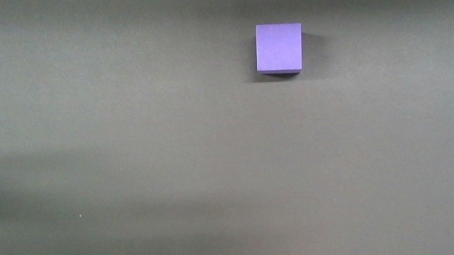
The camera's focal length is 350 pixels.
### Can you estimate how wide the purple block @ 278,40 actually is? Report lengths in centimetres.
6.1 centimetres.

